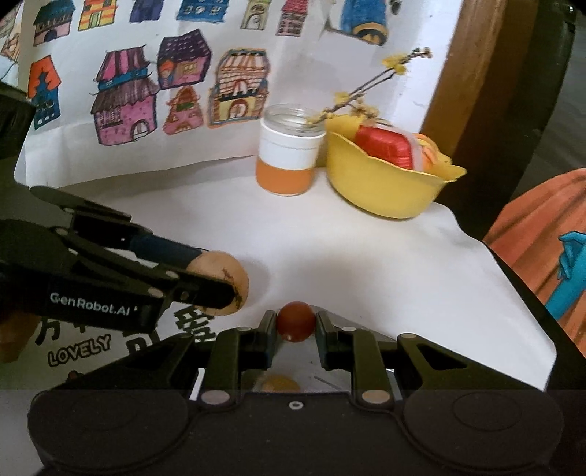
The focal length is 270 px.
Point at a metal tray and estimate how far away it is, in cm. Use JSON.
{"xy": [306, 365], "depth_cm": 20.0}
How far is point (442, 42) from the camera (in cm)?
31.9
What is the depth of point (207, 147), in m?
0.316
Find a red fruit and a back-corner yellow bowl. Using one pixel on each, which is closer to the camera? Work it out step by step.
Red fruit: pixel (296, 321), depth ≈ 14.2 cm
Back-corner yellow bowl: pixel (384, 190), depth ≈ 31.8 cm
Compare the depths: 14.2 < 31.8
Closer: red fruit
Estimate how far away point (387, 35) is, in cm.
32.0
